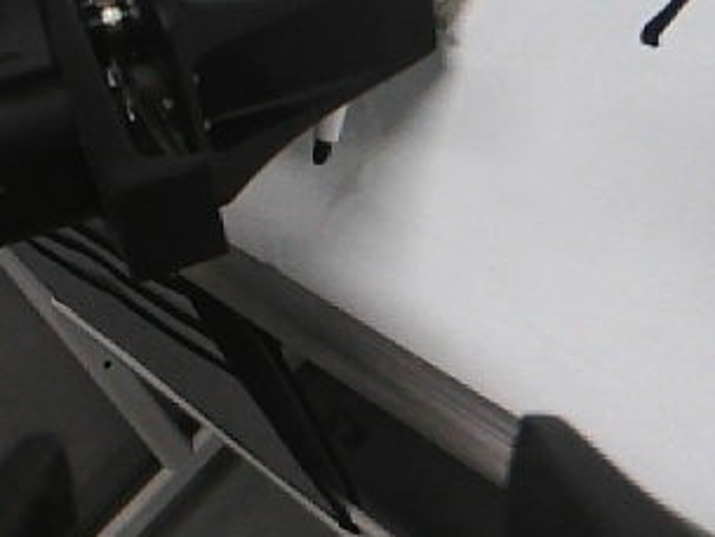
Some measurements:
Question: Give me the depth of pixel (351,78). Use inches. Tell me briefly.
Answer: Close to 10.7 inches.

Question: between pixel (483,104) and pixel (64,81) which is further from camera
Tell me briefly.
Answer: I think pixel (483,104).

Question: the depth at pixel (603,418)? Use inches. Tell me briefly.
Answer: About 11.2 inches from the camera.

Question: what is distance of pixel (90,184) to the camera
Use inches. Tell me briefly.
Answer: I'd say 9.9 inches.

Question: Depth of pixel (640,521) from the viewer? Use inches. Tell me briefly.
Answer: About 3.7 inches.

